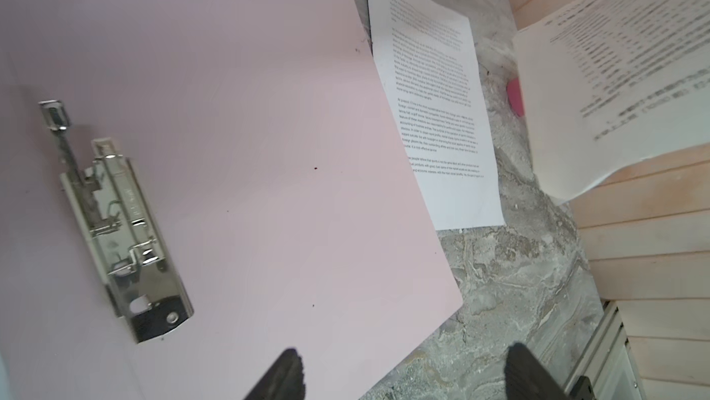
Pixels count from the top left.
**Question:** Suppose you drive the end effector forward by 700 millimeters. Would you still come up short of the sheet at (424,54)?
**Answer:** no

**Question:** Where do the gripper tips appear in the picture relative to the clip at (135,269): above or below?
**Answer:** The gripper tips appear below the clip at (135,269) in the picture.

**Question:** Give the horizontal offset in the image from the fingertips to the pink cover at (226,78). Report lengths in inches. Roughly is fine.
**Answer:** Roughly 5 inches to the left for the pink cover at (226,78).

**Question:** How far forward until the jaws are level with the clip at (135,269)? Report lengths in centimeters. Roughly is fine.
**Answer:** The clip at (135,269) is 9 centimeters ahead.

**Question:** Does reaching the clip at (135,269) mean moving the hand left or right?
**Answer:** I'd say left.

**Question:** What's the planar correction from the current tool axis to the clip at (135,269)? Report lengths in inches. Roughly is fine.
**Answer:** The in-plane displacement from the gripper axis to the clip at (135,269) amounts to 6 inches to the left and 2 inches down.

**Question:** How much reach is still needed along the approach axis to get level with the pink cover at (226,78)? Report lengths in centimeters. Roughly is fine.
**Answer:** Roughly 20 centimeters ahead of the tips.

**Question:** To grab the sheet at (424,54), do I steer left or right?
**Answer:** The sheet at (424,54)? right.

